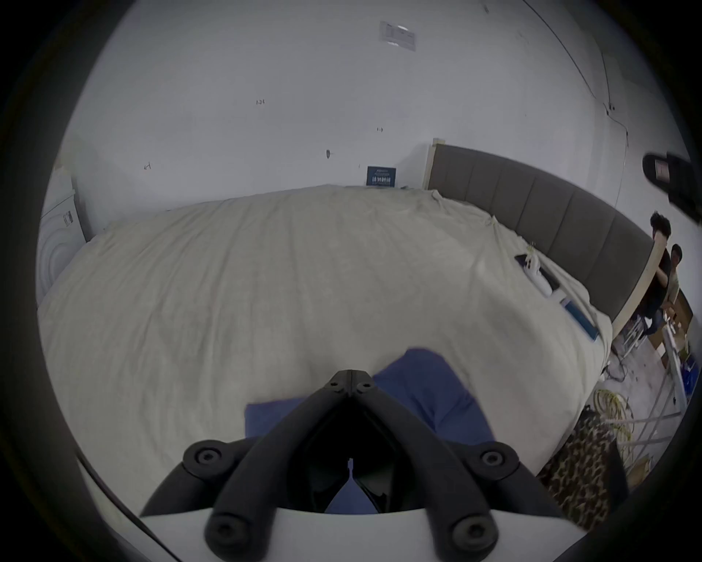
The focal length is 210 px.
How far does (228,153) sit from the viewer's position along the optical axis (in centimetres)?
75.2

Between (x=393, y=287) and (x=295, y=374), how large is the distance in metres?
0.22

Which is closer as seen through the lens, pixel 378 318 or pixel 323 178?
pixel 378 318

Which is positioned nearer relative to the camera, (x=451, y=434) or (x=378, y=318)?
(x=451, y=434)

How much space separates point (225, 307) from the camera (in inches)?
11.26

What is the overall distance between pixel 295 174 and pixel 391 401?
3.537ft

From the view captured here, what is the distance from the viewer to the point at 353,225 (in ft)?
1.83

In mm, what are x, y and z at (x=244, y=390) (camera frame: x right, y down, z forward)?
(-123, 124, 196)

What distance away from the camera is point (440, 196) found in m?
0.87

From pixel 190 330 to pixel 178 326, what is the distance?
0.091ft

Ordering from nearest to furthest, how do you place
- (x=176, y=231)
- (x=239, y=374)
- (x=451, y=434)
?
(x=451, y=434) → (x=239, y=374) → (x=176, y=231)

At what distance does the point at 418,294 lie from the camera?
1.164 feet

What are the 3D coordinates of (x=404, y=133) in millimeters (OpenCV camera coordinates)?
(297, -821, 938)

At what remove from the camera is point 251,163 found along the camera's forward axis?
2.689ft

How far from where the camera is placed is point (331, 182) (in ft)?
3.31

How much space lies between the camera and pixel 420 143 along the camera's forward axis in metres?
0.99

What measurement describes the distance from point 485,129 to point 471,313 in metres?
1.50

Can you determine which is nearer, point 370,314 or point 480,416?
point 480,416

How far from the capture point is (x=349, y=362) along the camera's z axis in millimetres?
245

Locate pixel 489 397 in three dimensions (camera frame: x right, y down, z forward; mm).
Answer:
(178, 150, 202)

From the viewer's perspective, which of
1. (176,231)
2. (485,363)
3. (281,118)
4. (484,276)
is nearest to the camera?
(485,363)

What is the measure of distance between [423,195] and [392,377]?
93.0 centimetres

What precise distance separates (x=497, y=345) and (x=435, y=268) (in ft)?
0.69
